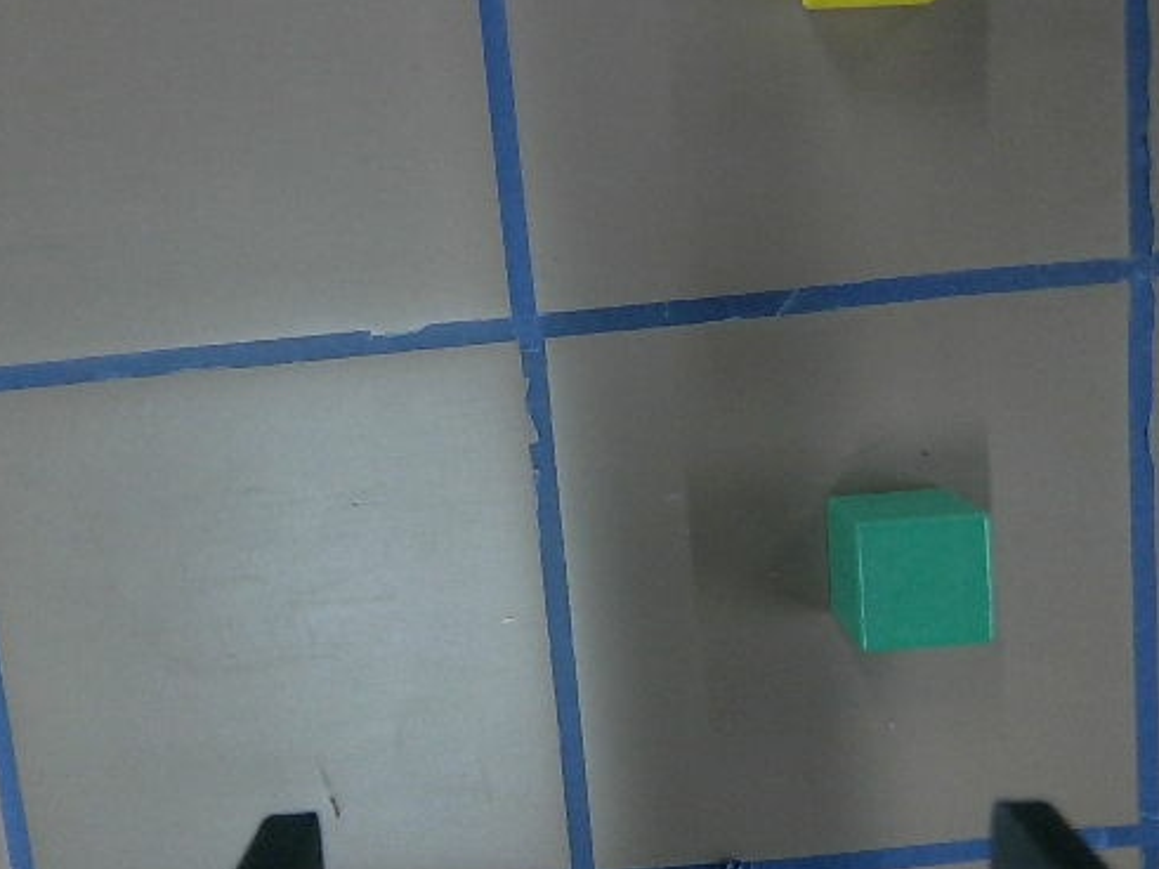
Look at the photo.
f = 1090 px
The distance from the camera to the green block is 39.6 cm.
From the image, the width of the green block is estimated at 5.8 cm.
